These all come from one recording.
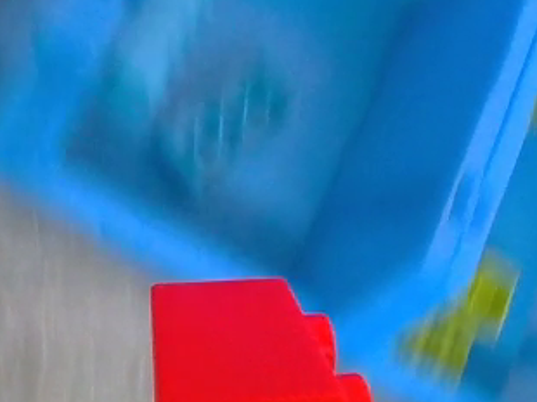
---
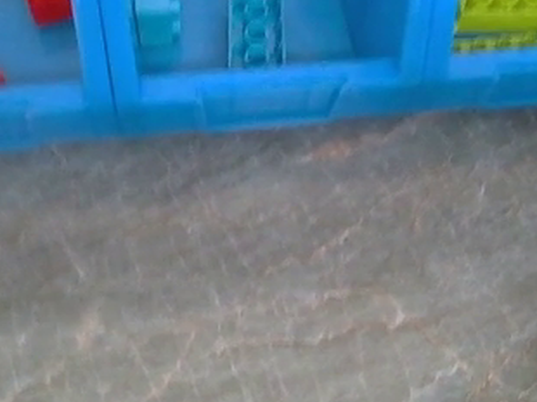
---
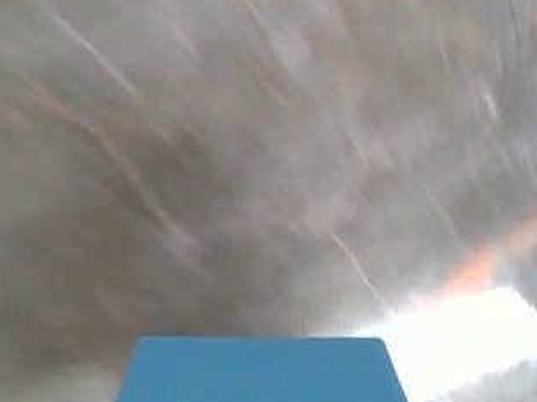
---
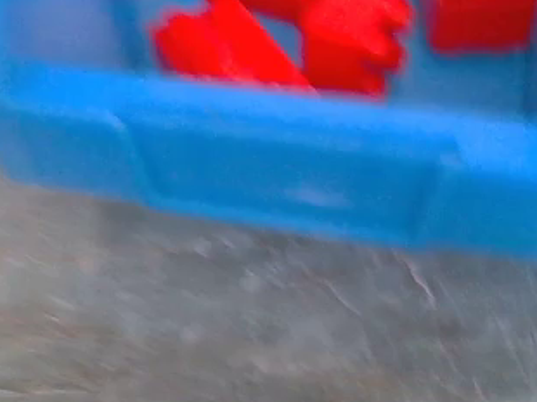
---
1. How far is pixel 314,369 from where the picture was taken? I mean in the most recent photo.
I'd say 17.2 centimeters.
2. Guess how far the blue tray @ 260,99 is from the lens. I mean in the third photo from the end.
The depth is 34.3 centimeters.
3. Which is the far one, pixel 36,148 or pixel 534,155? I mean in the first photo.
That's pixel 534,155.
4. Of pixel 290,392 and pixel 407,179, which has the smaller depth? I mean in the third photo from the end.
That would be pixel 290,392.
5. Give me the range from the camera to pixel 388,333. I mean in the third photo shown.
13.4 centimeters.
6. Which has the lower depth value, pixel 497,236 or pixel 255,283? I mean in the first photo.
Going with pixel 255,283.
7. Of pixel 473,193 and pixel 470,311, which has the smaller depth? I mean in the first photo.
It looks like pixel 473,193 is nearer.
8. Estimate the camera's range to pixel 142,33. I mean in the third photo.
Around 11.8 centimeters.
